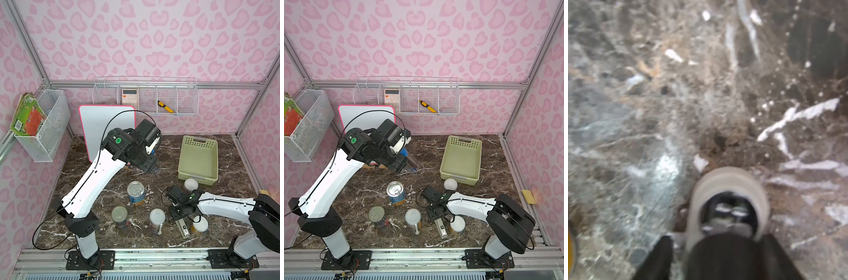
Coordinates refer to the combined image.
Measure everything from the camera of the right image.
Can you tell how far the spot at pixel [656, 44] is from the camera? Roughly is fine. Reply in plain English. In this image, the depth of the spot at pixel [656, 44] is roughly 0.08 metres.
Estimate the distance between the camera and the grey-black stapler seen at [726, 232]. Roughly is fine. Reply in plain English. The estimated depth of the grey-black stapler seen at [726, 232] from the camera is 0.08 metres.
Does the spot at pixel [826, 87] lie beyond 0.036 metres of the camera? Yes
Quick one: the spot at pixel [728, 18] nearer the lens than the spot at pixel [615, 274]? Yes
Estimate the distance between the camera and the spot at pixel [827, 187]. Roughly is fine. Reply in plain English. From where the picture was taken, the spot at pixel [827, 187] is about 0.09 metres away.
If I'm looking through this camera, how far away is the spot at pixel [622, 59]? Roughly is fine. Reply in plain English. The spot at pixel [622, 59] appears at a camera distance of 0.09 metres.
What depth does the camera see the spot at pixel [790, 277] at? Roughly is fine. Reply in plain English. From where the picture was taken, the spot at pixel [790, 277] is about 0.07 metres away.
